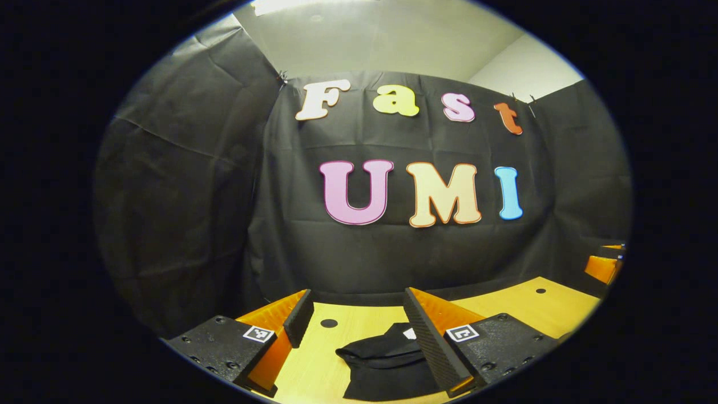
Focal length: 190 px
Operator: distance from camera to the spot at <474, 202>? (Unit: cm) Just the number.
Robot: 65.9
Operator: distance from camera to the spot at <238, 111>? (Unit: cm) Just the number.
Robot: 52.2
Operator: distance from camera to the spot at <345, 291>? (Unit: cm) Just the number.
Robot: 70.4
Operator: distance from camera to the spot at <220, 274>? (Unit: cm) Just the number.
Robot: 44.8
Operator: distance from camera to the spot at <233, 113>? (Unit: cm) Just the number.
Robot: 49.1
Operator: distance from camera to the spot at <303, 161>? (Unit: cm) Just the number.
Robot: 78.1
